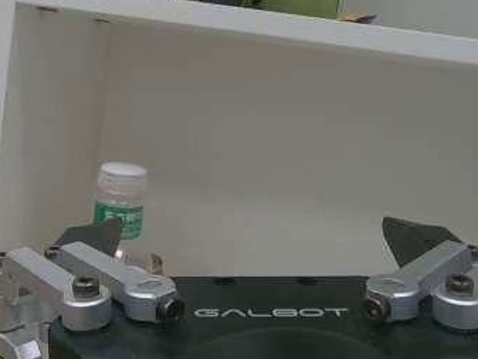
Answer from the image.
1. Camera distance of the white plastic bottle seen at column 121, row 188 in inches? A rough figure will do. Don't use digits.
Eighteen inches
